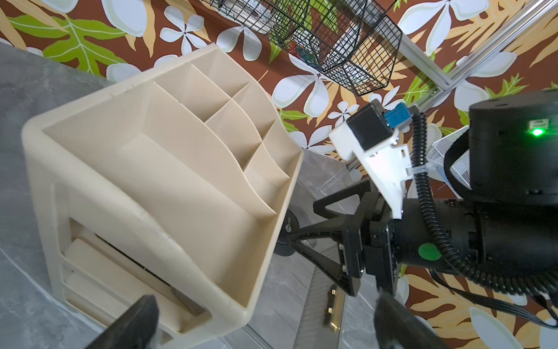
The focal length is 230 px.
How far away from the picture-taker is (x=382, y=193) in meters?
0.207

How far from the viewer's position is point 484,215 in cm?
18.5

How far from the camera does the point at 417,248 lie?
20.1 centimetres

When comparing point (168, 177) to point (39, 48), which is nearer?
point (168, 177)

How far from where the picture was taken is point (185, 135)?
0.193 meters

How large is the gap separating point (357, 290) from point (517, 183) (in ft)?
0.435

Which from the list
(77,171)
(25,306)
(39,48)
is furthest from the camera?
(39,48)

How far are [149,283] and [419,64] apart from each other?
75.5 centimetres

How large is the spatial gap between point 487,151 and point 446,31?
0.626 metres

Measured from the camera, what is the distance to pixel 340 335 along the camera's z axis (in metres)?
0.231

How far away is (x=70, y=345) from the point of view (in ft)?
0.855

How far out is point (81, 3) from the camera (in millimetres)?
409

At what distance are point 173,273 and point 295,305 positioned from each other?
1.303ft

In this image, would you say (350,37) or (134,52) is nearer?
(134,52)

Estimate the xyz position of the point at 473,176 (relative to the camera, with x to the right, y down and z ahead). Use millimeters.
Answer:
(141, 2, 180)

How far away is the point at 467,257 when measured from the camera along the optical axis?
18.6 centimetres

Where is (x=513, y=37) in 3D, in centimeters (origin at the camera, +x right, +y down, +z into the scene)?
(60.2, -33.0, 64.8)

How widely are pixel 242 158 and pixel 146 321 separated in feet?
0.576

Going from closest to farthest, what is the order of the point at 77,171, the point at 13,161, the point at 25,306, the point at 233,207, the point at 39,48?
the point at 77,171
the point at 233,207
the point at 25,306
the point at 13,161
the point at 39,48

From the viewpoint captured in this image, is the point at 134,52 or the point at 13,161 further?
the point at 134,52

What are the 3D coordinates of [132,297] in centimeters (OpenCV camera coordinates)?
(-12.0, 9.4, 18.4)

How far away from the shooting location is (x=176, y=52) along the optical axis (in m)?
0.514

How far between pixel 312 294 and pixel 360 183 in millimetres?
146
